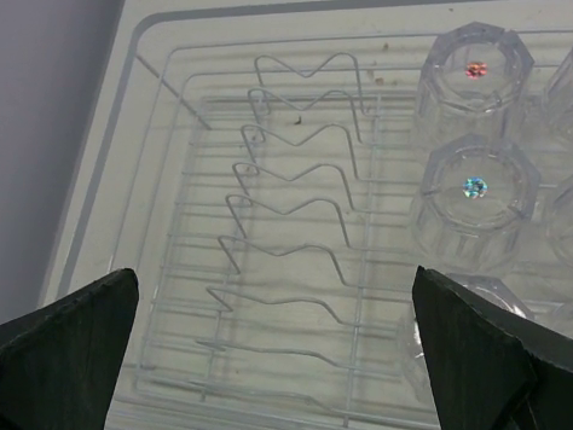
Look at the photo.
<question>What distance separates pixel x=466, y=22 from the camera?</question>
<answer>I'd say 43.4 centimetres.</answer>
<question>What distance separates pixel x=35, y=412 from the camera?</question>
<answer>I'd say 9.0 centimetres.</answer>
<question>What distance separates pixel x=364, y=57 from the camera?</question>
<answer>I'd say 45.0 centimetres.</answer>
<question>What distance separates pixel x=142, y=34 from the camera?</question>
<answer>I'd say 53.9 centimetres.</answer>
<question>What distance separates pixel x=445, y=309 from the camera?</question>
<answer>I'd say 12.0 centimetres.</answer>
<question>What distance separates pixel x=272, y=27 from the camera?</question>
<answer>I'd say 49.3 centimetres.</answer>
